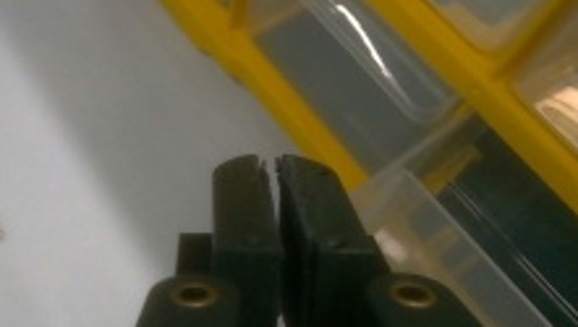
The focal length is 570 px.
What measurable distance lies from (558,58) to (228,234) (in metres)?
0.130

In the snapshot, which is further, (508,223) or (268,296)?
(508,223)

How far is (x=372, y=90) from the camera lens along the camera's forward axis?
0.243 meters

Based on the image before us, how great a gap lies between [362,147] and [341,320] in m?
0.190

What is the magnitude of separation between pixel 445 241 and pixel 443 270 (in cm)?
1.0

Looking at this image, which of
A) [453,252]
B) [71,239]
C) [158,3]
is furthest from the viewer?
[158,3]

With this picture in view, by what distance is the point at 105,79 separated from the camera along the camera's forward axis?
11.57 inches

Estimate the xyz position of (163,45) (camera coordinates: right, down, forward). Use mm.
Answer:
(-71, -66, 313)

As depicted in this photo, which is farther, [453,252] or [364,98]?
[364,98]

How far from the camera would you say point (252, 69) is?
0.290m

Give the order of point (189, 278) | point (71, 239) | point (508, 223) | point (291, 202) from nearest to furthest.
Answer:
point (189, 278)
point (291, 202)
point (71, 239)
point (508, 223)

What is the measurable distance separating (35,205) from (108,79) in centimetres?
8.0

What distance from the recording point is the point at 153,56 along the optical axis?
30.8cm

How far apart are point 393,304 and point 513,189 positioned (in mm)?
231

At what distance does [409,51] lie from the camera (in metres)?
0.203

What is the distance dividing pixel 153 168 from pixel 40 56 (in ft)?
0.299

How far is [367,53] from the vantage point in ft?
0.697

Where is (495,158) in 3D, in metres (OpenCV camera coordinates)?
(0.096, -0.003, 0.284)

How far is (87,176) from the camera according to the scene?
0.870 feet

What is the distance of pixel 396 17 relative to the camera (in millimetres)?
200

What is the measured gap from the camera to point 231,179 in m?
0.098

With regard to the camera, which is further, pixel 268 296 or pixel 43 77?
pixel 43 77

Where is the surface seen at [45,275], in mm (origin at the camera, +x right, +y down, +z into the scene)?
(-107, 50, 238)
